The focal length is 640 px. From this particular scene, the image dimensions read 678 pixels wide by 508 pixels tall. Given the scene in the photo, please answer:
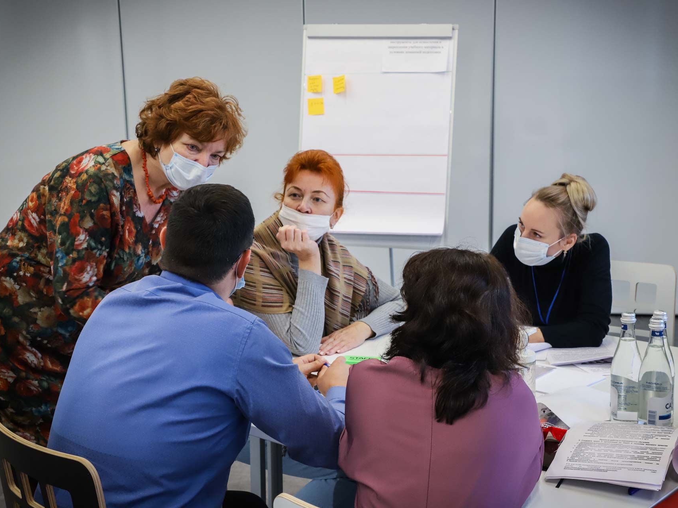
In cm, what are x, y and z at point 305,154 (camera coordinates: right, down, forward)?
(-11, -33, 212)

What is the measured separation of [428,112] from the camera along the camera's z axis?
3.13 metres

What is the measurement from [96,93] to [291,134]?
4.72 ft

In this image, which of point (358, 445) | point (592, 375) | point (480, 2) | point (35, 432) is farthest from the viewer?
point (480, 2)

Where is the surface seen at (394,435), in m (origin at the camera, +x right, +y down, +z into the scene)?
(0.10, 0.31, 1.10)

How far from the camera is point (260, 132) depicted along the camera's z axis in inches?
172

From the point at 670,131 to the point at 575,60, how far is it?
0.75 metres

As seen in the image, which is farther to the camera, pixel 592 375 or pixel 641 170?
pixel 641 170

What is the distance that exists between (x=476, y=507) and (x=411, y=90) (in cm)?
242

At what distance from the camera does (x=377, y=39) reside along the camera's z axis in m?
3.18

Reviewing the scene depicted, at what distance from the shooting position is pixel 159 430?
1.11m

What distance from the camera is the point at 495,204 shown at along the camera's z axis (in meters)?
4.19

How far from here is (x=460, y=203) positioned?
421cm

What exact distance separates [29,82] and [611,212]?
411 centimetres

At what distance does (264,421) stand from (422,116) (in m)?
2.28

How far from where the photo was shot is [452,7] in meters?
4.02

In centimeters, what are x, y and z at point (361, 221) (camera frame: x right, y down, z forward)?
(11, -17, 324)

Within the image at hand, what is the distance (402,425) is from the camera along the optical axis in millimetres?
1097

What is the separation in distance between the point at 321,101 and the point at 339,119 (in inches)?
5.1

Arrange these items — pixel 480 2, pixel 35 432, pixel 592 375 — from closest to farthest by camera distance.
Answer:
pixel 592 375
pixel 35 432
pixel 480 2

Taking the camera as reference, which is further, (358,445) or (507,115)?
(507,115)

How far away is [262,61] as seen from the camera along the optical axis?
4.28 metres

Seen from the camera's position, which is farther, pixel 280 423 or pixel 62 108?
pixel 62 108
